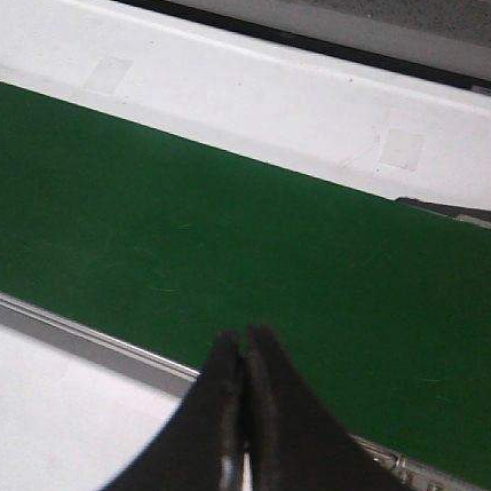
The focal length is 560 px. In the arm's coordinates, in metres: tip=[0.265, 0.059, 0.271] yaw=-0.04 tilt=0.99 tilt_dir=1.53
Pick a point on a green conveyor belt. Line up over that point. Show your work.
Green conveyor belt: pixel (428, 324)
Spot straight below the gripper: below the picture
Gap right in the picture: about 0.098 m
Gap up in the picture: about 0.095 m
Picture right, in the arm's axes = (cos(yaw), sin(yaw)) = (cos(-0.04), sin(-0.04)) = (0.999, -0.040)
Picture up, in the arm's axes = (-sin(yaw), cos(yaw)) = (0.040, 0.999)
Move = gap right * picture right + gap up * picture up = 0.098 * (0.999, -0.040) + 0.095 * (0.040, 0.999) = (0.102, 0.091) m
Target = tip + move = (0.265, 0.059) + (0.102, 0.091) = (0.367, 0.150) m
Length of the move = sqrt(0.102^2 + 0.091^2) = 0.137 m
Lined up before moving (within 0.02 m)? 0.137 >= 0.02, so no
